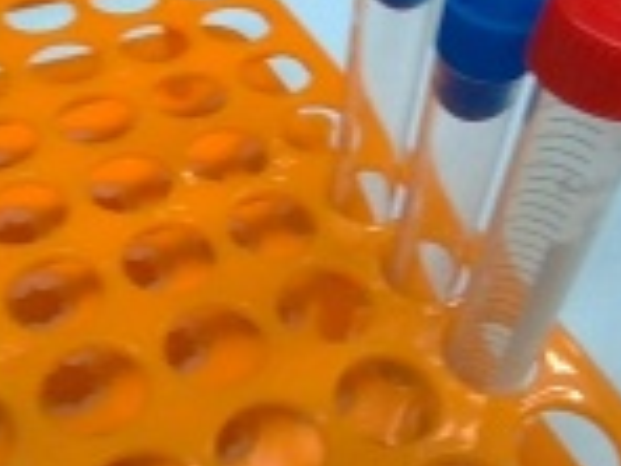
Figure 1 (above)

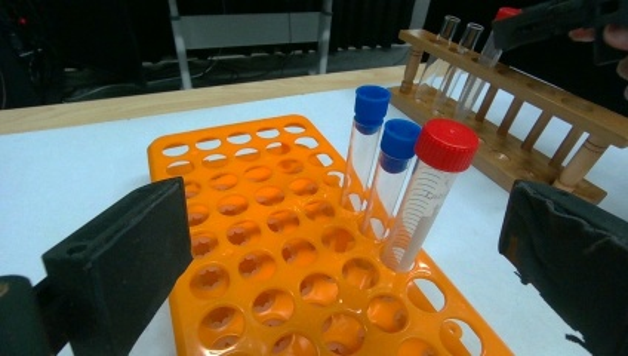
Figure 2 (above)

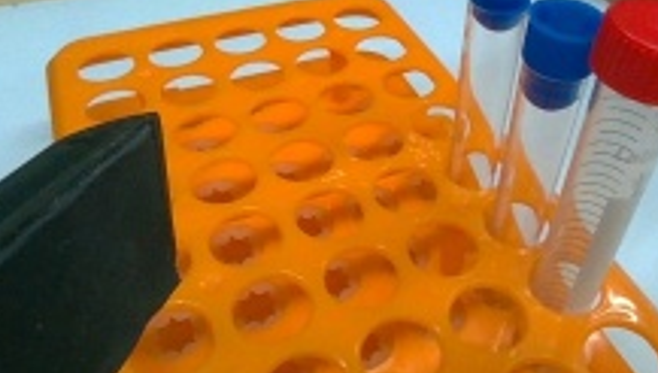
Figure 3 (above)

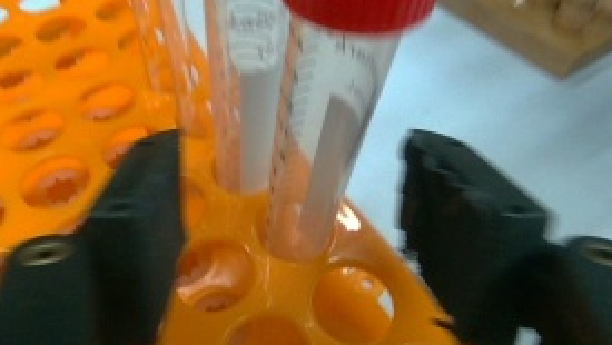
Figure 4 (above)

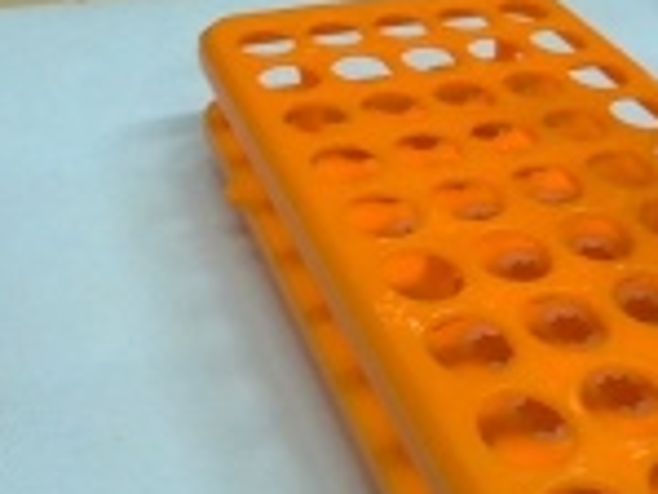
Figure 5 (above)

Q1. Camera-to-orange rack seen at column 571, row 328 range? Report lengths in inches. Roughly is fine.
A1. Roughly 8 in

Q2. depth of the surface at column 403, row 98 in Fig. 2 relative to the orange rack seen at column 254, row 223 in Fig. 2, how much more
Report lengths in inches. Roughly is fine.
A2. Roughly 8 in

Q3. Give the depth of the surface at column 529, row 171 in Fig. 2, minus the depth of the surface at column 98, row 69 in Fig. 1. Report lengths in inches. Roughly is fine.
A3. 3 in

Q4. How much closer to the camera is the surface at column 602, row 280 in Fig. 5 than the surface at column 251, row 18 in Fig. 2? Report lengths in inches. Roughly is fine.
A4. 54 in

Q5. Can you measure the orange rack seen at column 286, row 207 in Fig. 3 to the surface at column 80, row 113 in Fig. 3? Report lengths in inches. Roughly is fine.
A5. Roughly 3 in

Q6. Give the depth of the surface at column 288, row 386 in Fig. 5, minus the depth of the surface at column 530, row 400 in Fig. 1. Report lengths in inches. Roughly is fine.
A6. 3 in

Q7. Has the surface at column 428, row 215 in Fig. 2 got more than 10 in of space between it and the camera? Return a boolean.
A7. False

